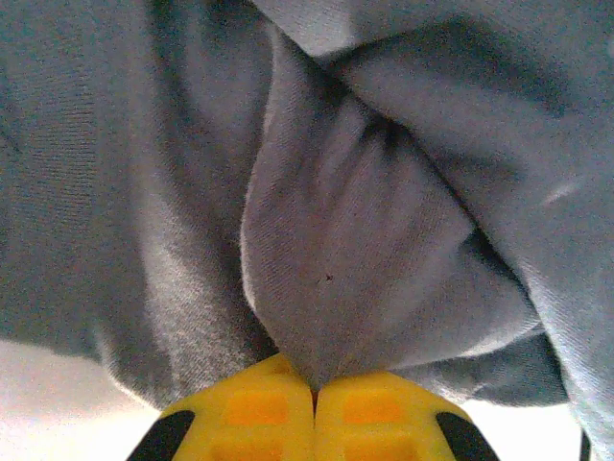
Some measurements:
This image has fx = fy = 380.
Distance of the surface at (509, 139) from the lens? 93 millimetres
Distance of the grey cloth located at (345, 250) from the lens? 103 millimetres
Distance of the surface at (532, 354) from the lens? 112 millimetres
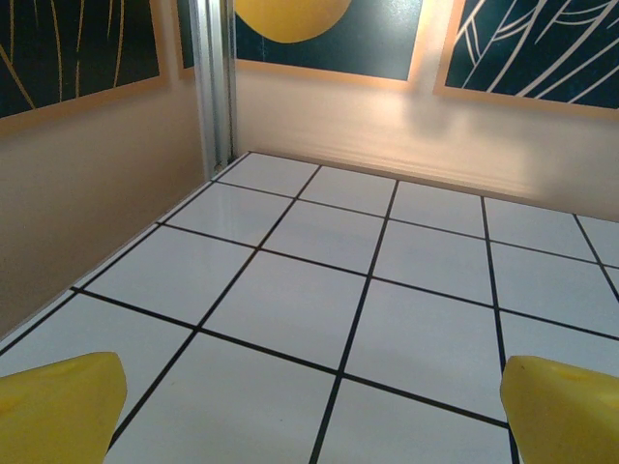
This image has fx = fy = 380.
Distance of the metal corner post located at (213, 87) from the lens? 479 millimetres
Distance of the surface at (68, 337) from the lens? 243 millimetres
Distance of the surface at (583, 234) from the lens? 392 millimetres
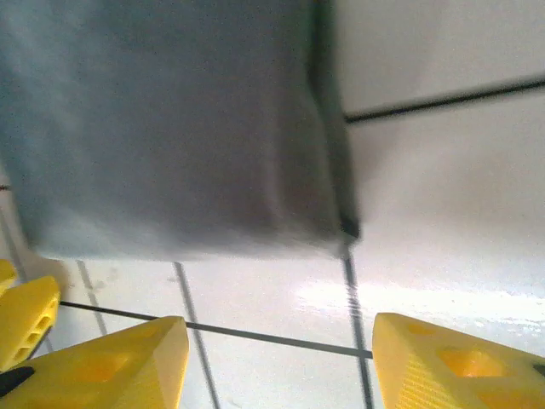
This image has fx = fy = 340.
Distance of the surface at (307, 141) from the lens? 114 millimetres
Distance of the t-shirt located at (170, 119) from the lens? 134 millimetres
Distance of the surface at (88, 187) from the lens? 174 millimetres
